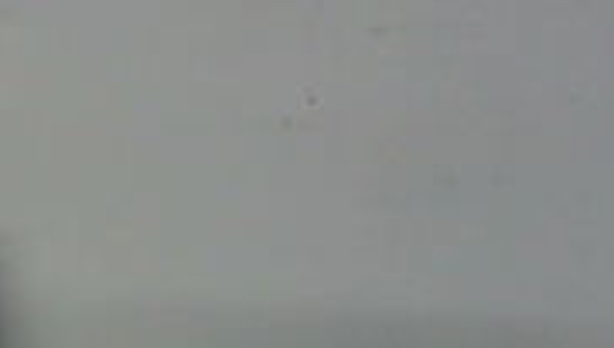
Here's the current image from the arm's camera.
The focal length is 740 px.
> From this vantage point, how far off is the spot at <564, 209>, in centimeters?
around 20.7 cm
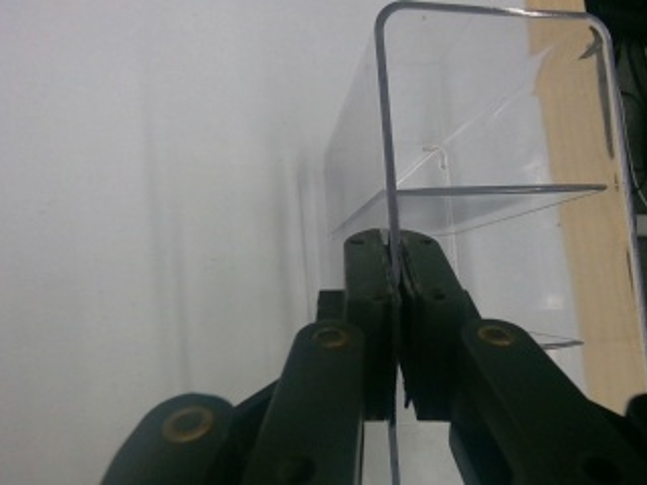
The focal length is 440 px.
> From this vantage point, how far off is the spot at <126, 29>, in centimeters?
around 19.5 cm
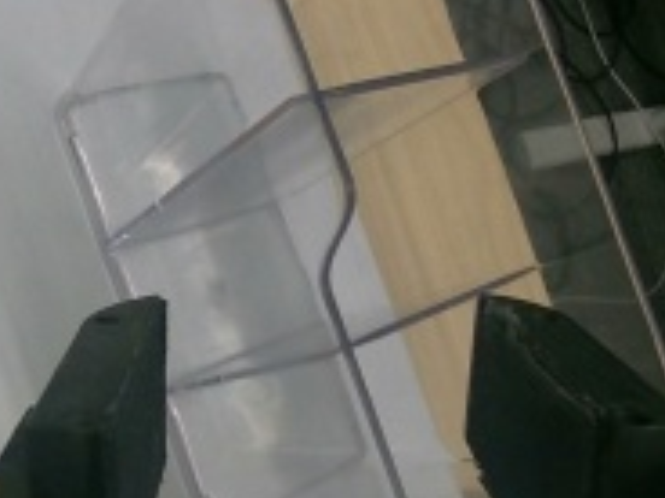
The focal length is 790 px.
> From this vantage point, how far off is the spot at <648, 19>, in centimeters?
around 162.9 cm
